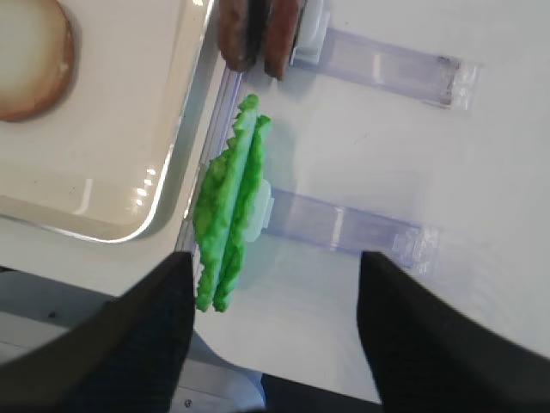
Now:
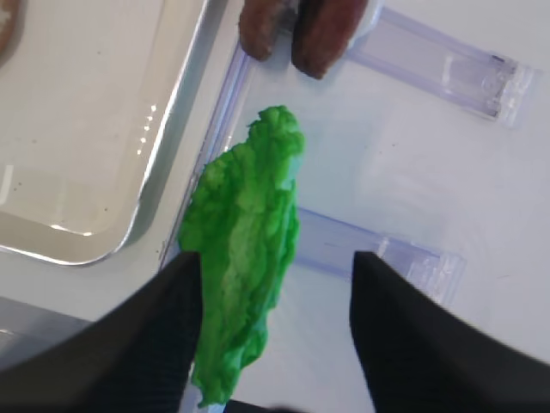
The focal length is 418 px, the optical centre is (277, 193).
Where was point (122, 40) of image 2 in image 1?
[145, 77]
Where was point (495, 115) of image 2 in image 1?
[449, 103]
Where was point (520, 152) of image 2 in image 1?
[478, 132]
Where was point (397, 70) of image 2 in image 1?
[359, 77]
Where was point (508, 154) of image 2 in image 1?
[467, 135]
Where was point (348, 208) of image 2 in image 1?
[332, 191]
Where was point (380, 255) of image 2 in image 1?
[365, 230]
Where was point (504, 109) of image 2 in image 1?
[457, 97]
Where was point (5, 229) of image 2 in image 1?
[63, 221]
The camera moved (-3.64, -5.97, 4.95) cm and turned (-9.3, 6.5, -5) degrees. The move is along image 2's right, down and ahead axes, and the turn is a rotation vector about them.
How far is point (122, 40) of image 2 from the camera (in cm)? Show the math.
In image 1: (145, 77)
Lens distortion: small
Corrected for the turn = (145, 77) rotated by (9.3, -6.5, 5) degrees = (95, -22)
Shift in y = -22 − 40 = -62 px
Pixels from centre = -22 − 193 = -215 px
Depth = (focal length × move down − pixels from centre × move ahead) ÷ shift = (418 × (-5.97) − (-215) × 4.95) ÷ (-62) = (-2495.46 − (-1064.25)) ÷ (-62) = -1431.21 ÷ (-62) = 23.1 cm
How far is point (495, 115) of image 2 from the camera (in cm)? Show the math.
In image 1: (449, 103)
Lens distortion: small
Corrected for the turn = (449, 103) rotated by (9.3, -6.5, 5) degrees = (412, 48)
Shift in x = 412 − 495 = -83 px
Pixels from centre = 412 − 277 = 135 px
Depth = (focal length × move right − pixels from centre × move ahead) ÷ shift = (418 × (-3.64) − 135 × 4.95) ÷ (-83) = (-1521.52 − 668.25) ÷ (-83) = -2189.77 ÷ (-83) = 26.4 cm
